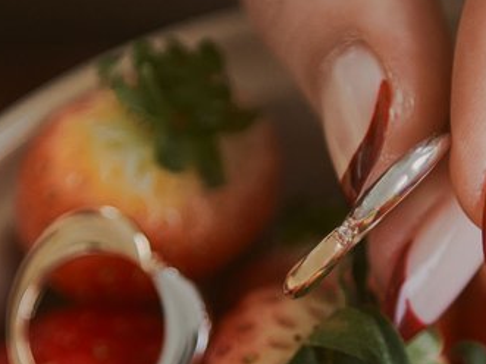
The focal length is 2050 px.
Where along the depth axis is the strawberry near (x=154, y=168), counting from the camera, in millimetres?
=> 214 mm.
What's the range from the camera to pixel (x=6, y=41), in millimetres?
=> 268 mm.
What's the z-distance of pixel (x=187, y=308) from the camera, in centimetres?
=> 20.6 cm.
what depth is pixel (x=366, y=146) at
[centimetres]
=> 18.4 cm.
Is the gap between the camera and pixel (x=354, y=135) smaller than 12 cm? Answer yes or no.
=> No.
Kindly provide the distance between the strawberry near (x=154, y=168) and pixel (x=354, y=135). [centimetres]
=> 3.6 cm.
